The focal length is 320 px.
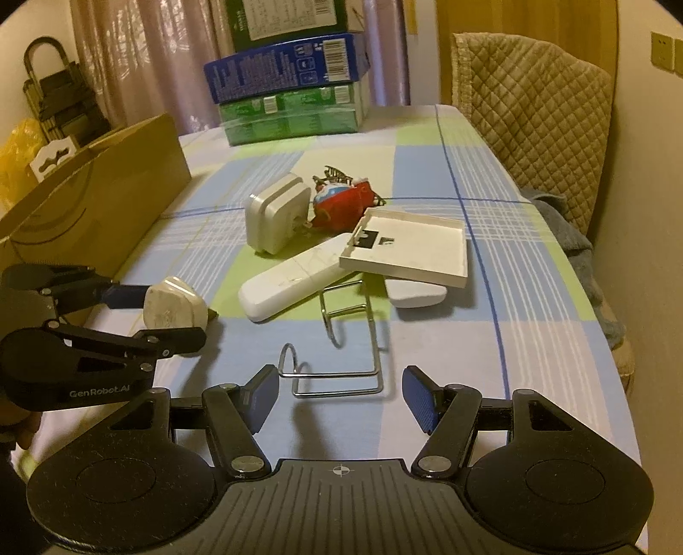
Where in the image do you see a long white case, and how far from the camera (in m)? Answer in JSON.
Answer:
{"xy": [295, 278], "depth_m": 0.241}

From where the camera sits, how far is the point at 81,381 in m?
0.105

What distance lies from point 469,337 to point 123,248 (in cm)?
38.7

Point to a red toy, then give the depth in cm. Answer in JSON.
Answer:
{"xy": [339, 200], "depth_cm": 27.5}

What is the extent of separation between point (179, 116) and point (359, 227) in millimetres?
1787

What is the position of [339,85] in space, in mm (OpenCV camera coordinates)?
(-3, -355, 456)

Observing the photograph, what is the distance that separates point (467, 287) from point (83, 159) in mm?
649

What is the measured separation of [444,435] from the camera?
0.067 meters

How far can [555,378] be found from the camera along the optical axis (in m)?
0.165

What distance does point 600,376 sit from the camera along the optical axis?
0.156m

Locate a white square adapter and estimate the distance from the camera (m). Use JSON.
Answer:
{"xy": [275, 217], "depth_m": 0.254}

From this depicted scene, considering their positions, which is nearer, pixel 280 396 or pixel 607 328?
pixel 280 396

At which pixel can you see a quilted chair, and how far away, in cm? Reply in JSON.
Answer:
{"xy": [538, 115], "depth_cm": 53.5}

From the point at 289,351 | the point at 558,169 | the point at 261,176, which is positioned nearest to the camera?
the point at 289,351

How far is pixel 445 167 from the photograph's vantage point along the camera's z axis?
38.6 centimetres

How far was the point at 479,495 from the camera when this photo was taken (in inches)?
1.78

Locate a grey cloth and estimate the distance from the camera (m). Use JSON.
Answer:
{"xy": [572, 238], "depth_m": 0.546}

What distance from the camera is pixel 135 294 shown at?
0.204 meters

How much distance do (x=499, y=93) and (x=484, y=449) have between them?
69.9 cm

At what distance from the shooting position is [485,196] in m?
0.327

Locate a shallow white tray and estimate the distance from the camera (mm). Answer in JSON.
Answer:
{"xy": [407, 252], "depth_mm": 237}

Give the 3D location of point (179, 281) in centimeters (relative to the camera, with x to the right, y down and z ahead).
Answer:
(-11.7, -1.0, 21.0)

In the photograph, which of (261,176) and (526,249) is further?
(261,176)
